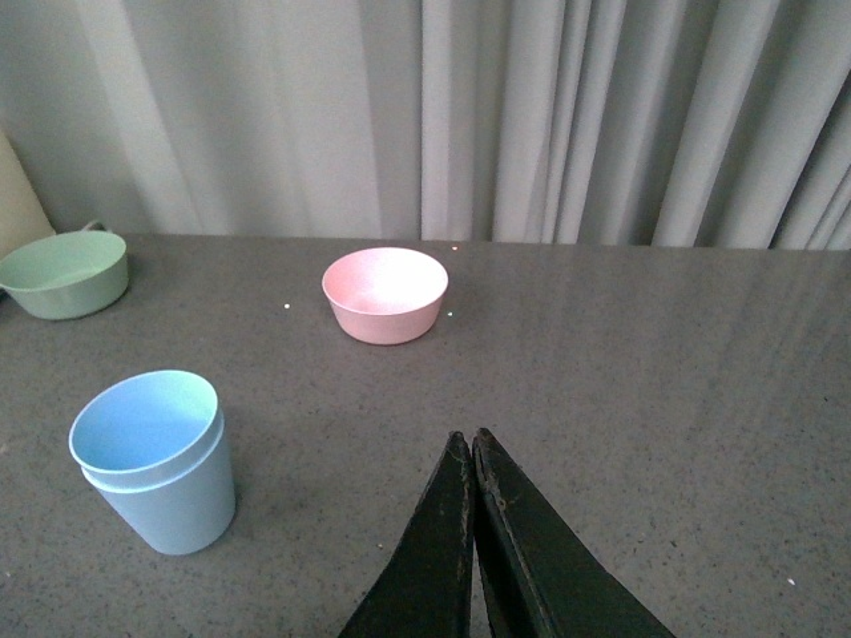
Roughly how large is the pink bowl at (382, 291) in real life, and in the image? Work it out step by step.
Physical size ≈ 11.2 cm
Edges: (326, 295), (442, 295)
Apparent size = 442 − 326 = 116 px
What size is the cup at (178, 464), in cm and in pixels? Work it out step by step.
Physical size ≈ 11.1 cm
Edges: (109, 388), (230, 520)
Apparent size = √((230 − 109)² + (520 − 388)²) = 179 px
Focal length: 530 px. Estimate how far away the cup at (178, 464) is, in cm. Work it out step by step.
Distance from the camera = focal length × physical size / apparent size = 530 × 11.1 / 179 = 32.9 cm
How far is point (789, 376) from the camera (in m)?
0.47
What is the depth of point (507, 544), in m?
0.07
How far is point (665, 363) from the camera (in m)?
0.49
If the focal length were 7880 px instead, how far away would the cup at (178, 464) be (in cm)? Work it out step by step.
Distance from the camera = focal length × physical size / apparent size = 7880 × 11.1 / 179 = 488.6 cm
